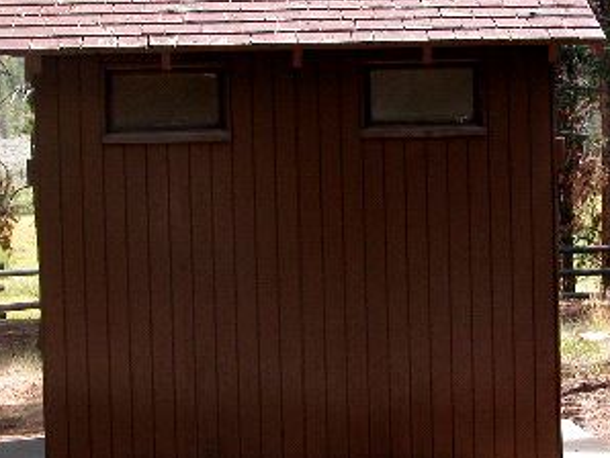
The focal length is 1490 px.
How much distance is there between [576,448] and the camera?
965 cm

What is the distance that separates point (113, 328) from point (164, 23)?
1.80 meters

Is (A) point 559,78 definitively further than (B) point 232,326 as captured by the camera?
Yes

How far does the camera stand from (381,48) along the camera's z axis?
8.56 metres

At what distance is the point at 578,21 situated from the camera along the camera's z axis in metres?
8.48

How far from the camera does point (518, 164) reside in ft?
28.6

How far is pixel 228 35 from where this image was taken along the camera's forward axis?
27.6 feet

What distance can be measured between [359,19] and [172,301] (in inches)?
77.6

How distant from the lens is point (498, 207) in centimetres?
874

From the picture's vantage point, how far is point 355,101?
8.74m

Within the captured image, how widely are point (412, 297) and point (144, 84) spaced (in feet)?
6.60

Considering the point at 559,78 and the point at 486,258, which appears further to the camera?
the point at 559,78

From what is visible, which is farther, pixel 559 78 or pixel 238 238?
pixel 559 78

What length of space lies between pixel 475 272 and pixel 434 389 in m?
0.74

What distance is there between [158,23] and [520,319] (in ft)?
8.95

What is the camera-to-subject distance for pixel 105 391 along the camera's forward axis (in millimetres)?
8790

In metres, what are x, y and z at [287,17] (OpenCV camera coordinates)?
(-0.10, -1.22, 8.57)

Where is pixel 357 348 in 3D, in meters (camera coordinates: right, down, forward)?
(0.31, 0.71, 8.83)

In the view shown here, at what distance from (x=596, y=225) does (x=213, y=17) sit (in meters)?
18.1

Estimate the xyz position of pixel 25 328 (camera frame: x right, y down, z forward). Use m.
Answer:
(-3.86, 1.37, 20.76)

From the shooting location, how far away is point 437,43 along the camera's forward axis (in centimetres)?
834
